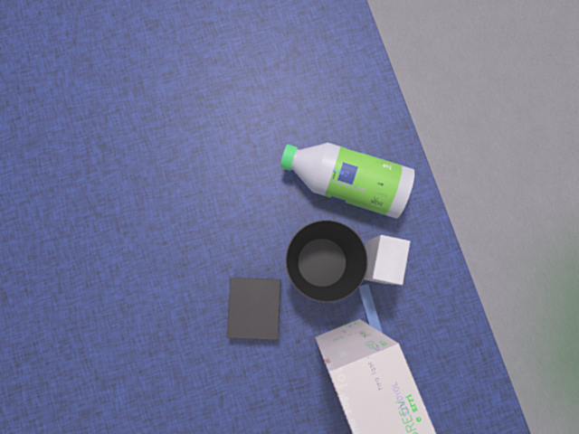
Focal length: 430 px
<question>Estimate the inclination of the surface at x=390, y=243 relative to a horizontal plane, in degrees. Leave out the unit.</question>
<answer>0</answer>
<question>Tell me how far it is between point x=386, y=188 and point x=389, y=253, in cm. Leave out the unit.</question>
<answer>8.3</answer>
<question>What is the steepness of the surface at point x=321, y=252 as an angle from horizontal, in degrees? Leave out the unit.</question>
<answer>0</answer>
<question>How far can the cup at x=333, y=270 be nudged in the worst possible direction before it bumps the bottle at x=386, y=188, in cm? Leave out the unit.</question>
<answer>3.9</answer>
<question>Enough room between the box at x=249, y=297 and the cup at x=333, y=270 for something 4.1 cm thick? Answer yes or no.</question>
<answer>No.</answer>
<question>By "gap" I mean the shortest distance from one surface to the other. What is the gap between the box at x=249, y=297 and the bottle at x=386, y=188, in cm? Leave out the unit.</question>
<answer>11.5</answer>
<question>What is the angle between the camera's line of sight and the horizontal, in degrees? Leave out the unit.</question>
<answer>82</answer>
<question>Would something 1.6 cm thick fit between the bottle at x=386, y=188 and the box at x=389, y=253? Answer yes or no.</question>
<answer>Yes.</answer>
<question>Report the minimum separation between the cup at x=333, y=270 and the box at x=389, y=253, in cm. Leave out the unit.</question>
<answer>0.5</answer>
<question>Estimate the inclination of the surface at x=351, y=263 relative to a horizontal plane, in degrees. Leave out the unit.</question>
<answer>78</answer>
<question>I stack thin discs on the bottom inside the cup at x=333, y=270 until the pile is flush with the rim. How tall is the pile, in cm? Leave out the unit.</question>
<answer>7.1</answer>
